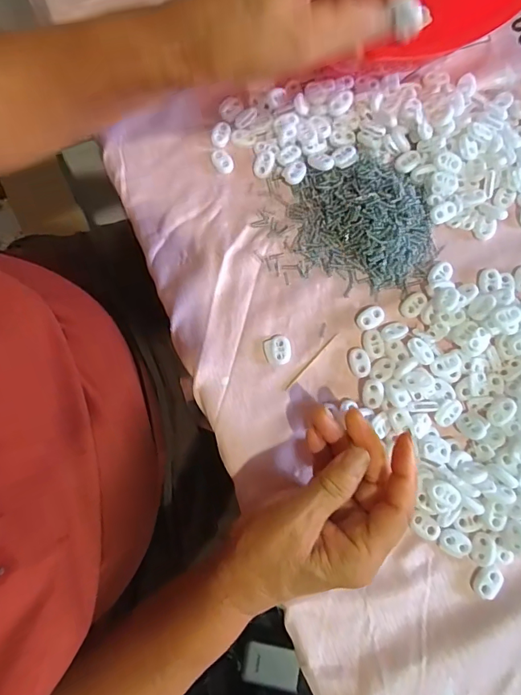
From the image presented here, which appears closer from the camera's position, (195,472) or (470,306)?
(470,306)

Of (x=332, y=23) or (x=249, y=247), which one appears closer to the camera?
(x=332, y=23)

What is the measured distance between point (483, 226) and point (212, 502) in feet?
1.177

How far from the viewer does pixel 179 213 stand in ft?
1.198

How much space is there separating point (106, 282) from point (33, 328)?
0.705 feet

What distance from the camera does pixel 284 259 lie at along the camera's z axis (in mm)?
356

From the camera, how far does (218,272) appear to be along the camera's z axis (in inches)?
13.80

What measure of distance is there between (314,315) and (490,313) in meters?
0.130

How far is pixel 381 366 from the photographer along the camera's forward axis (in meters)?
0.334

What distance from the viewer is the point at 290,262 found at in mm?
356

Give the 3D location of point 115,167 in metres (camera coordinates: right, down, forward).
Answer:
(-0.123, -0.154, 0.377)

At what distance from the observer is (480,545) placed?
30.6cm

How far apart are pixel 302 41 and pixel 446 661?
0.390 meters

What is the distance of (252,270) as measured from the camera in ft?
1.164

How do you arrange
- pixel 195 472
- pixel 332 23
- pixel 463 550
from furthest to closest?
pixel 195 472
pixel 463 550
pixel 332 23

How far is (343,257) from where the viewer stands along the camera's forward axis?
0.352 metres

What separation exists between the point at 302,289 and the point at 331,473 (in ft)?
0.494

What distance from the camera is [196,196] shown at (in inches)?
14.51

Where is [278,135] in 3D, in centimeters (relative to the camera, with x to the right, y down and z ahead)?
(1.5, -17.7, 36.7)

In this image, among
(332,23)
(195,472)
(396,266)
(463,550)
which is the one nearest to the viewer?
(332,23)

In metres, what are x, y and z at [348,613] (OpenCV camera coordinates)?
(0.061, 0.183, 0.305)

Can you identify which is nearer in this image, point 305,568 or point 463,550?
point 305,568

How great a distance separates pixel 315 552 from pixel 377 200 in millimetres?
254
